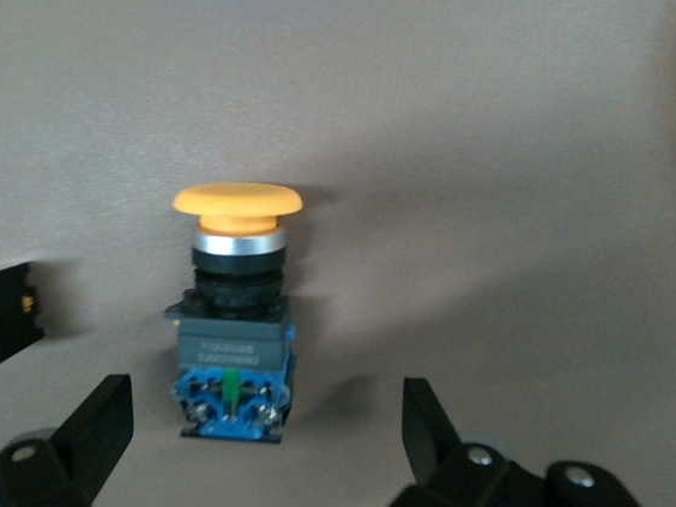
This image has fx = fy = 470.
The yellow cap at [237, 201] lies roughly 72 millimetres from the fingertips.
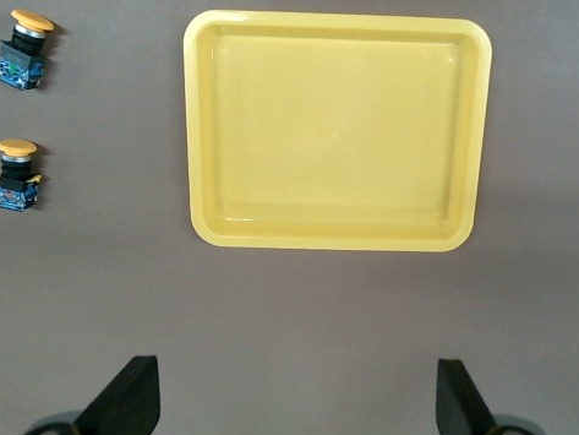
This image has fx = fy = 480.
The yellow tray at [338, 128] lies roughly 420 millimetres from the fingertips.
